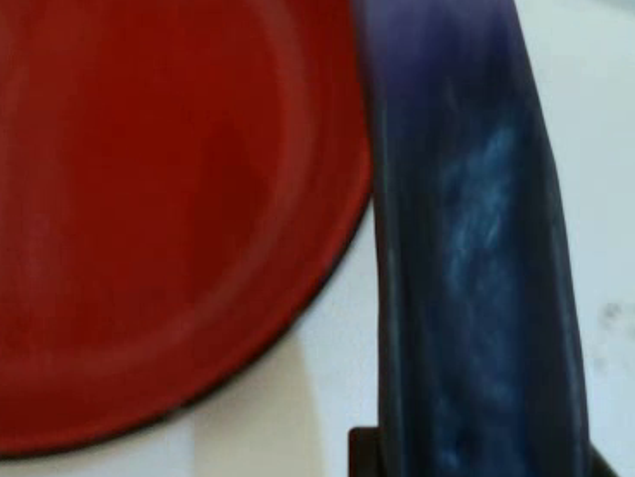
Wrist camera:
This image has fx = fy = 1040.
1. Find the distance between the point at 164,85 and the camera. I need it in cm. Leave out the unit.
36.3
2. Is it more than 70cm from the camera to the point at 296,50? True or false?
false
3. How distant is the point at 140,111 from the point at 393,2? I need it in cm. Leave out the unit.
21.7
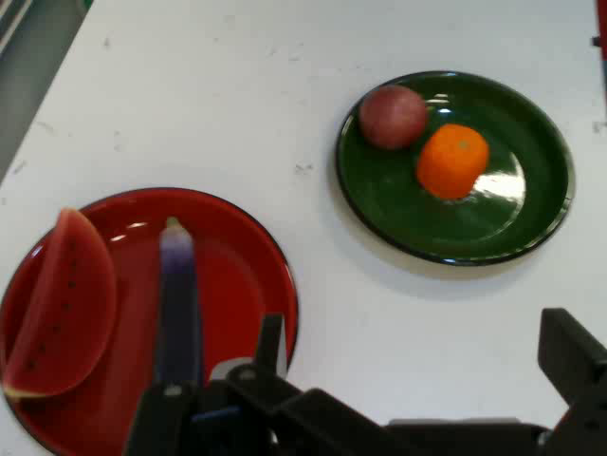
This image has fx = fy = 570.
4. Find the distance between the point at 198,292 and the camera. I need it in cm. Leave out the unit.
47.3
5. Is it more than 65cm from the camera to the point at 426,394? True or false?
false
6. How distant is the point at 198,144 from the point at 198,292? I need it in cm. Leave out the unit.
18.0
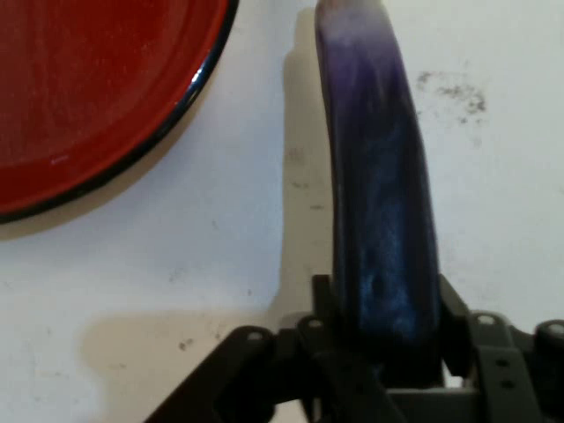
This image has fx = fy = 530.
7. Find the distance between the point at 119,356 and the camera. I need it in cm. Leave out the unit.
23.7
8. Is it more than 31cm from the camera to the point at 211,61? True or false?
false
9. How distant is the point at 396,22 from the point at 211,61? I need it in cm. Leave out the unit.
9.1
